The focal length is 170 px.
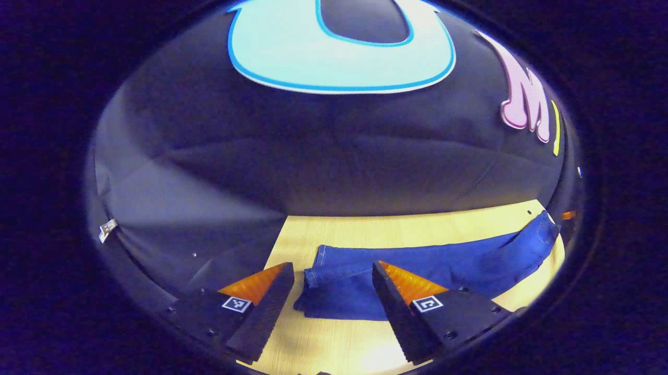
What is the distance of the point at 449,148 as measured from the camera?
218mm

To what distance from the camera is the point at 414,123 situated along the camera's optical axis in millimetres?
192

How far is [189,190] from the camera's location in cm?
29.8

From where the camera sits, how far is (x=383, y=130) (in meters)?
0.209

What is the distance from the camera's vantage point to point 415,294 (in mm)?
74

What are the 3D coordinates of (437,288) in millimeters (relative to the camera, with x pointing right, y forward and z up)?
(67, 73, -72)

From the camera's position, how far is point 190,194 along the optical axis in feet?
0.981

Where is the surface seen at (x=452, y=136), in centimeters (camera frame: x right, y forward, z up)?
(18.4, 19.8, 9.4)

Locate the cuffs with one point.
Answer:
(323, 281)

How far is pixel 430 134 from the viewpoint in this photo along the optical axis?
0.666 ft

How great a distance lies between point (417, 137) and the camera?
21.1cm
